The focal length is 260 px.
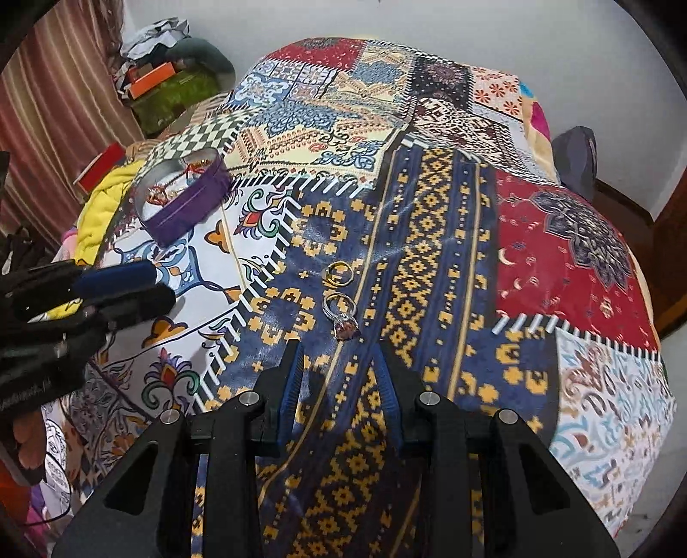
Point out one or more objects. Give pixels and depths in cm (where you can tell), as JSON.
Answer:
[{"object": "gold ring", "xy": [338, 273]}, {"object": "pink stone", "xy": [342, 315], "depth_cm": 16.2}]

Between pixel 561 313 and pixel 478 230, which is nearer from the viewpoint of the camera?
pixel 561 313

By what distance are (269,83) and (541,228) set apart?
2.000 ft

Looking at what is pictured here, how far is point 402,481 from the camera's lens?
0.278 ft

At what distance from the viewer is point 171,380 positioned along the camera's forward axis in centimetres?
14.1

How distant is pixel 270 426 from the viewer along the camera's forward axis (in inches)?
2.72

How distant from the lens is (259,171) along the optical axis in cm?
21.2

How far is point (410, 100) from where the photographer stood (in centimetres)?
43.1

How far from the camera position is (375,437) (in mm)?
106

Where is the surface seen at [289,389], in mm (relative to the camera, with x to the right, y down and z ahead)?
(-16, 36, 85)

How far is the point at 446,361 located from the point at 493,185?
0.149 m

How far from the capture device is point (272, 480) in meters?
0.102

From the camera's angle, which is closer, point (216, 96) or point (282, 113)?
point (282, 113)

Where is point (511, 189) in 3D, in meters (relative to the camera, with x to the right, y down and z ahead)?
(0.139, -0.074, 0.166)

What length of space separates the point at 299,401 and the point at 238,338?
0.055 metres

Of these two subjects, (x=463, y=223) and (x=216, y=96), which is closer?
(x=463, y=223)

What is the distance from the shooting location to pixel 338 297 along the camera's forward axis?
0.170m

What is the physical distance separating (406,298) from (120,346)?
0.689 ft
